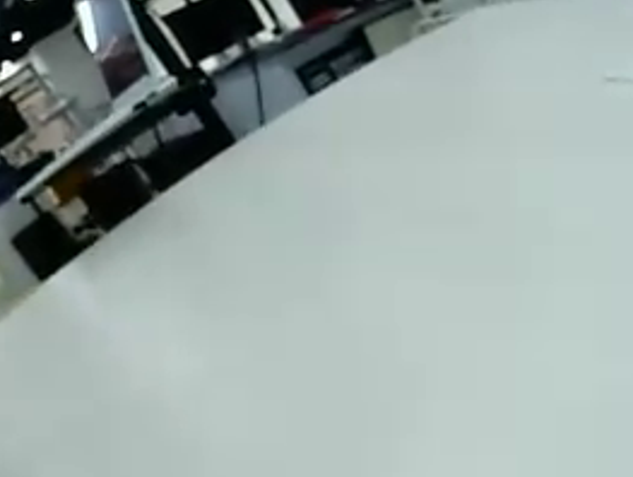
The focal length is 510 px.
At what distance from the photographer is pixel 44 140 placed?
3.411 metres

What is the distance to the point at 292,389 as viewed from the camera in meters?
0.201

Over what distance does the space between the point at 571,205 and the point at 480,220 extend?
52 millimetres

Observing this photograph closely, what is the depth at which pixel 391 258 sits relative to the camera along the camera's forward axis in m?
0.260

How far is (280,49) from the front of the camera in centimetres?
191.0

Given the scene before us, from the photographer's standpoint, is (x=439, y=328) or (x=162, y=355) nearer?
(x=439, y=328)

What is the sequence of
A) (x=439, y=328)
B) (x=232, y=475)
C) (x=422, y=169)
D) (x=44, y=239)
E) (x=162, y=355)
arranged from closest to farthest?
(x=232, y=475) → (x=439, y=328) → (x=162, y=355) → (x=422, y=169) → (x=44, y=239)

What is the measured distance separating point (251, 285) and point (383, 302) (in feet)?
0.309

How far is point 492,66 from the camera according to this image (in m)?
0.530

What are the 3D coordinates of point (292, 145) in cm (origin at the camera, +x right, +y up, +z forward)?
(-2.2, 9.7, 53.1)

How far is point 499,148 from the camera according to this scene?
331mm

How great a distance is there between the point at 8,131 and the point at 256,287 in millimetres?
3233

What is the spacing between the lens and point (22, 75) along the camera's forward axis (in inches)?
139.86

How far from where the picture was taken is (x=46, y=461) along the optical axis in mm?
214

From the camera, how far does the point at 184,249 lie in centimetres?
39.6

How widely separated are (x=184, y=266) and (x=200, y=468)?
0.207 m

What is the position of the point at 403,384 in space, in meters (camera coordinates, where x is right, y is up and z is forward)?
(0.033, -0.052, 0.181)

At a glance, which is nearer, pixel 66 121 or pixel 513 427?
pixel 513 427

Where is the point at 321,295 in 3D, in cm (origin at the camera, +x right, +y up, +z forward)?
(0.2, -2.8, 25.6)

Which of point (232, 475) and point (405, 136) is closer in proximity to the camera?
point (232, 475)

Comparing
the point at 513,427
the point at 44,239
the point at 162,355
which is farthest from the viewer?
the point at 44,239

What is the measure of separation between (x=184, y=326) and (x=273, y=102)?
5.517 ft

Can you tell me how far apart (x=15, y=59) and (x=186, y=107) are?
13.084 ft
